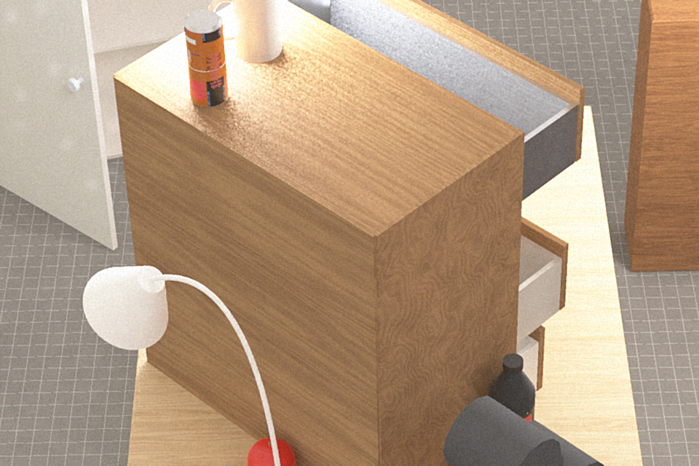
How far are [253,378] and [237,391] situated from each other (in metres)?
0.067

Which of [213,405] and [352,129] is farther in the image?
[213,405]

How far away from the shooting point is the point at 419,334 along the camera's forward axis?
9.833 feet

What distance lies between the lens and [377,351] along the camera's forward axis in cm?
294.2

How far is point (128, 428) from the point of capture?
13.845 feet

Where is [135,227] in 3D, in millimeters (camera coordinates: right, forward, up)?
(-318, 3249, 8)

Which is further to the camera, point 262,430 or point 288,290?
point 262,430

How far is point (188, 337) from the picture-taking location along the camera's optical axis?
3.305 metres

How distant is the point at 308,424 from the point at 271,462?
0.271 feet

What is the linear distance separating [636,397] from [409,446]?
1.222 meters

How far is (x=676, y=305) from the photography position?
444.4 cm

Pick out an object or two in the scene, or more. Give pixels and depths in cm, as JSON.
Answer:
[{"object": "can", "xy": [206, 58], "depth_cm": 295.4}]

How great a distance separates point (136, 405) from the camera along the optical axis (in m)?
3.374

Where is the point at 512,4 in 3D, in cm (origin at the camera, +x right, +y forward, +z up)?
(39.4, 525.3, 55.1)

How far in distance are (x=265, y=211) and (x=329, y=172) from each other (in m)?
0.118

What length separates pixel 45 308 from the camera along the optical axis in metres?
4.482

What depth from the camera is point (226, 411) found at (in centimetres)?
333.7

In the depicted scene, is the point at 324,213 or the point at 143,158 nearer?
the point at 324,213
